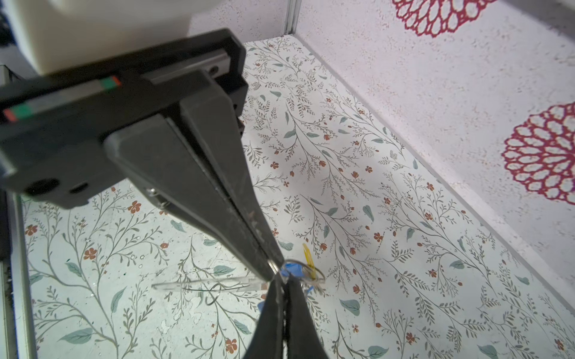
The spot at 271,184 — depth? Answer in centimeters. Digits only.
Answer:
39
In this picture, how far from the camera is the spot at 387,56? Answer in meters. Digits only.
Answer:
0.51
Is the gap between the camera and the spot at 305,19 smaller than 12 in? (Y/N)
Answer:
N
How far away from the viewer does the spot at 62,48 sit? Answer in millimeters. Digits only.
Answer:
60
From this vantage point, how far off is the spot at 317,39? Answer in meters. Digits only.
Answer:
0.66
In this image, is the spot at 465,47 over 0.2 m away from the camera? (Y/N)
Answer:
Y
